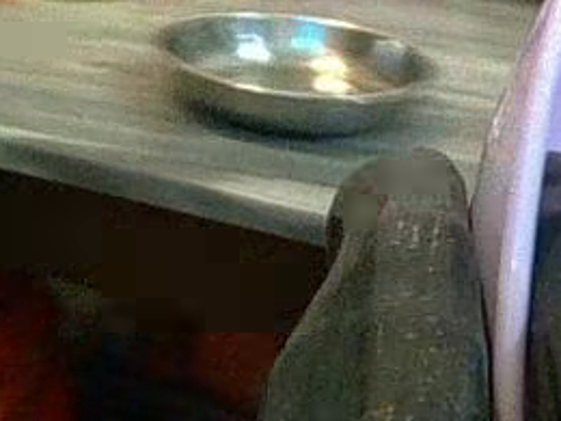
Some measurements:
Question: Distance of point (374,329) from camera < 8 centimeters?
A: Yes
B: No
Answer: A

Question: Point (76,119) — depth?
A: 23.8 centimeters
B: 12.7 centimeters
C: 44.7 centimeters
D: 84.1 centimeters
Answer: C

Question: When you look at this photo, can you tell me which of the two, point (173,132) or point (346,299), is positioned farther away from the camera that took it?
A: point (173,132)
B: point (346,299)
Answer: A

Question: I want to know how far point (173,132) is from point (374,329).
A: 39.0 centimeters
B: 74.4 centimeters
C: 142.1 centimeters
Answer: A

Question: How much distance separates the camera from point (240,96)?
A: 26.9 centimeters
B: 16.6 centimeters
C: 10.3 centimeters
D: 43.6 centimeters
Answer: D

